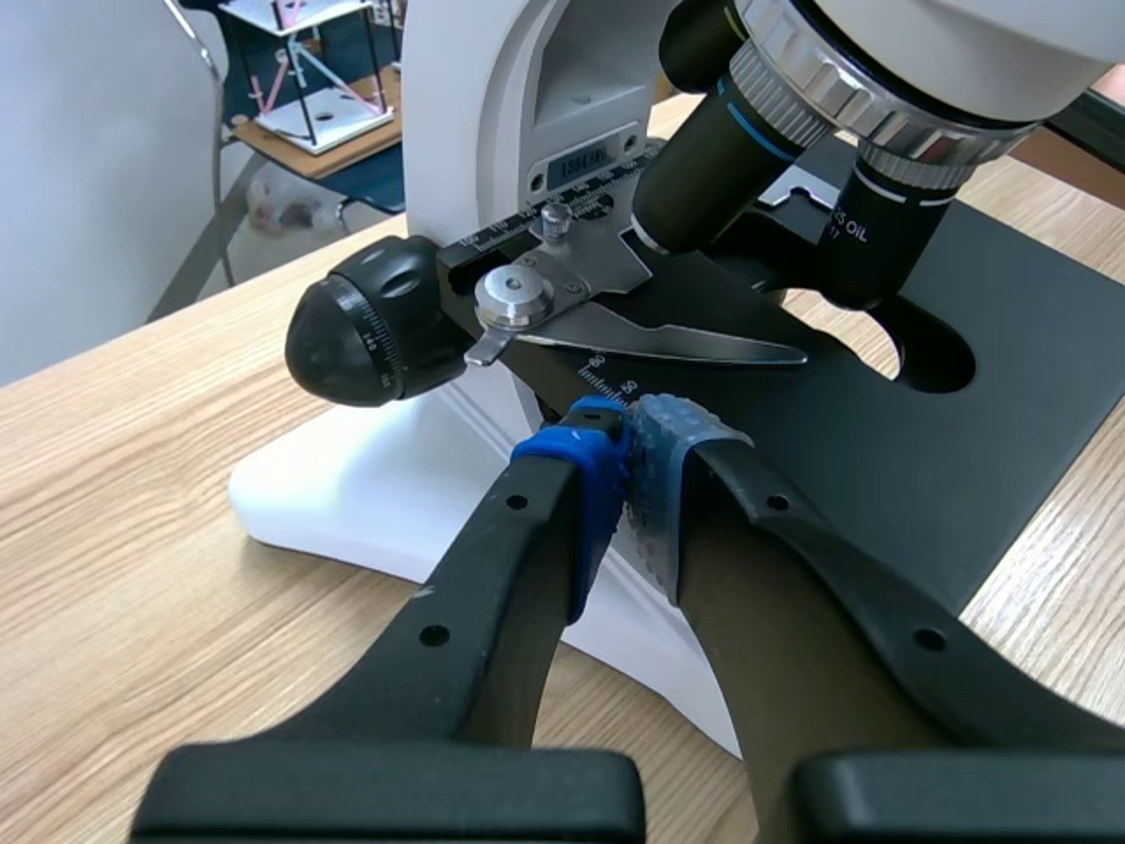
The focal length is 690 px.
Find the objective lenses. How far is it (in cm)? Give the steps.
Location: (739, 159)
Edges: (636, 230), (784, 87)
Size in pixels = √((784 − 636)² + (230 − 87)²) = 206 px
Actual size ≈ 4.1 cm
Distance from the camera = focal length × actual size ÷ size in pixels = 690 × 4.1 ÷ 206 = 13.7 cm
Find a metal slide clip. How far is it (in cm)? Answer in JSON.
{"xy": [651, 336], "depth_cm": 15.6}
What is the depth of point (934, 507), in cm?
13.5
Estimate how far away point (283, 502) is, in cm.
28.5
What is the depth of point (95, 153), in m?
1.08
